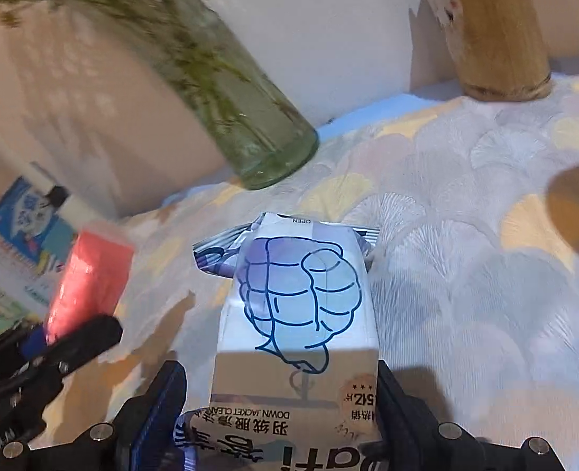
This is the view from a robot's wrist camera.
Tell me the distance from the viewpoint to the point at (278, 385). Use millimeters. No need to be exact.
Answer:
87 millimeters
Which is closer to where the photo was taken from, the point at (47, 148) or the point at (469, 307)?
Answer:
the point at (469, 307)
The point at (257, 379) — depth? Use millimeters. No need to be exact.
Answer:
88 millimeters
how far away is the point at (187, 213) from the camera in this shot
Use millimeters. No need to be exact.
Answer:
361 millimeters
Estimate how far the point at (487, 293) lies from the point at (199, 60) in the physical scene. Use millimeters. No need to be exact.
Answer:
276 millimeters
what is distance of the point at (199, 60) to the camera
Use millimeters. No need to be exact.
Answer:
252 millimeters
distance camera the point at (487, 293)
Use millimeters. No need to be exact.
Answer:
127 millimeters
